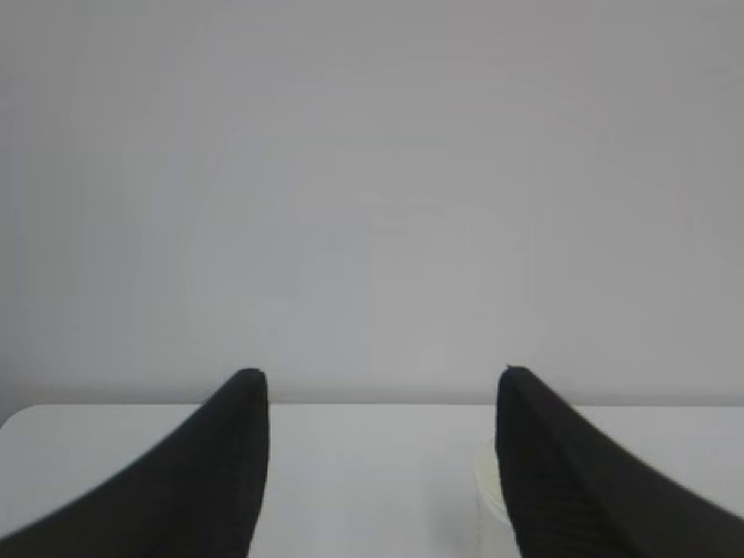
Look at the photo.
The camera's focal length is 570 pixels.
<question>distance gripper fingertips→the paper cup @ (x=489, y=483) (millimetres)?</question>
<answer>329 millimeters</answer>
